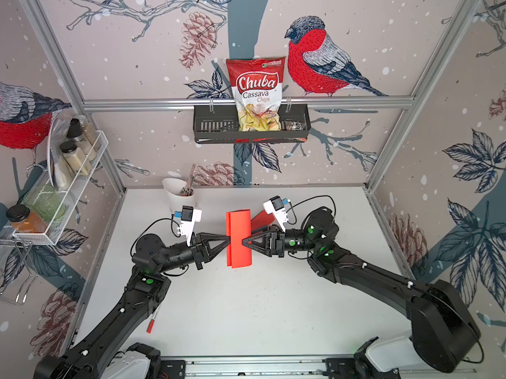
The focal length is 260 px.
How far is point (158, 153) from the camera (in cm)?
115.0
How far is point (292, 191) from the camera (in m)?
1.251
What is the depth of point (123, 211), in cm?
116.8
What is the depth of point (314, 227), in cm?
60.3
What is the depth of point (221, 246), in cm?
66.0
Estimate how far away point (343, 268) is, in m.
0.587
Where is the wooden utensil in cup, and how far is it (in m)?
(185, 191), 1.111 m
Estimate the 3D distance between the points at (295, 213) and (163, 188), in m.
0.549
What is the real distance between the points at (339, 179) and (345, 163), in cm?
8.7
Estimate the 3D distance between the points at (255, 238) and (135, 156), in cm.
77.7
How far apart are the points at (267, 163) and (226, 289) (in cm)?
60.4
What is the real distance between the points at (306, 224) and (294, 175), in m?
0.654
